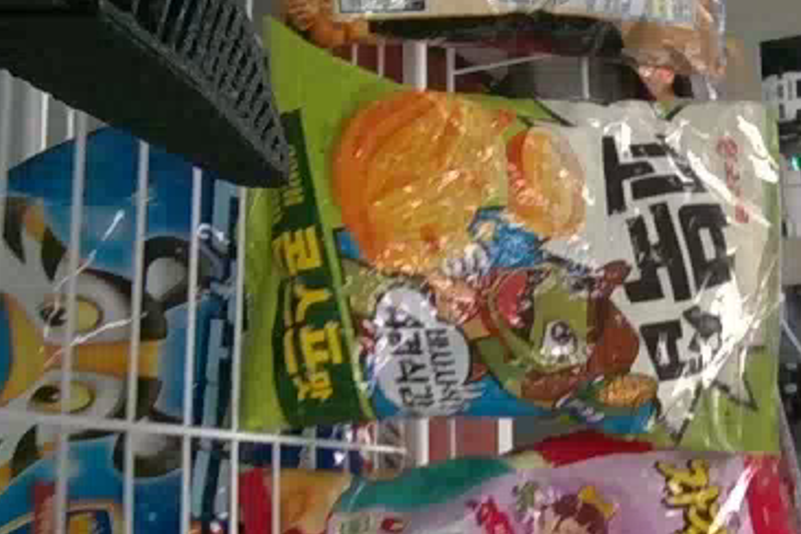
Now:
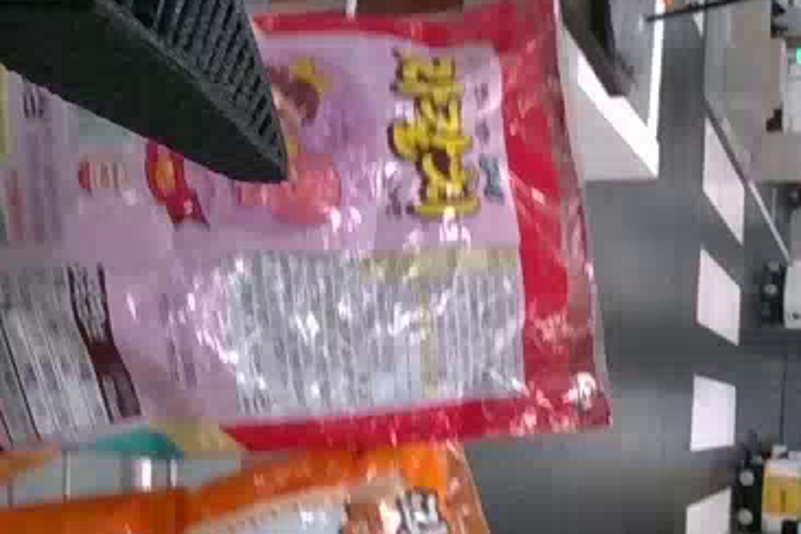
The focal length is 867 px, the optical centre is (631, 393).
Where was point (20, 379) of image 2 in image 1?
out of view
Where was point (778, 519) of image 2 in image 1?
out of view
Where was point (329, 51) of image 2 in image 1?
[606, 475]
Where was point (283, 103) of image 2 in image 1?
[581, 532]
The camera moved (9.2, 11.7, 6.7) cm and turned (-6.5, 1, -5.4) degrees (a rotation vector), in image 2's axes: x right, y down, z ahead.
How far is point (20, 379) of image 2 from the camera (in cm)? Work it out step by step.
Same point in image 1: out of view, so can't triangulate
Depth by eye: about 27.7 cm
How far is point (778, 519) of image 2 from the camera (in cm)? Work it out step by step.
Same point in image 1: out of view, so can't triangulate
Depth by eye: about 686.4 cm
